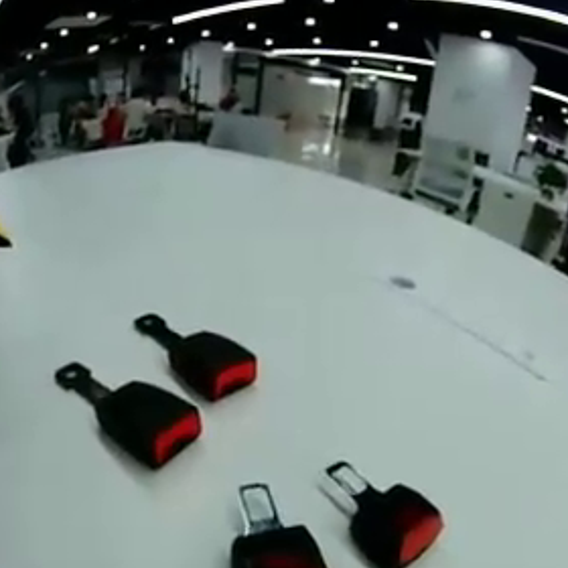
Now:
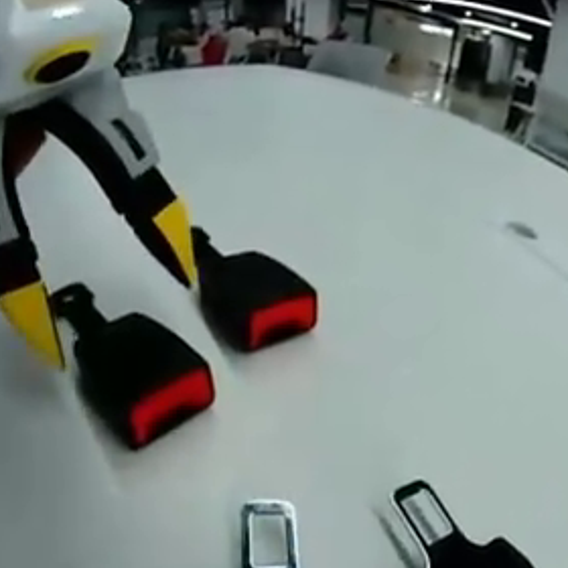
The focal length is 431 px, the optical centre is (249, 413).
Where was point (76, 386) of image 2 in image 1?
[98, 434]
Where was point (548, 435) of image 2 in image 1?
[425, 425]
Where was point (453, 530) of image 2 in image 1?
[366, 486]
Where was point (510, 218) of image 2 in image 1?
[392, 272]
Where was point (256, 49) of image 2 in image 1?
[153, 120]
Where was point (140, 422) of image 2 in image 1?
[158, 449]
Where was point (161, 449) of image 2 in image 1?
[172, 466]
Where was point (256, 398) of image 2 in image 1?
[225, 428]
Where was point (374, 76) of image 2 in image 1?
[267, 145]
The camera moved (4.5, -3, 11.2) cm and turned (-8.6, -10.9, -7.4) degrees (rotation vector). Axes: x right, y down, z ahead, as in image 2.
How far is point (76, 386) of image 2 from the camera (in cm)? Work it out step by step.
Same point in image 1: (98, 434)
Lens distortion: too large to triangulate
Depth: about 23.1 cm
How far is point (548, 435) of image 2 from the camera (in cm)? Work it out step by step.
Same point in image 1: (425, 425)
Lens distortion: too large to triangulate
Depth: about 21.5 cm
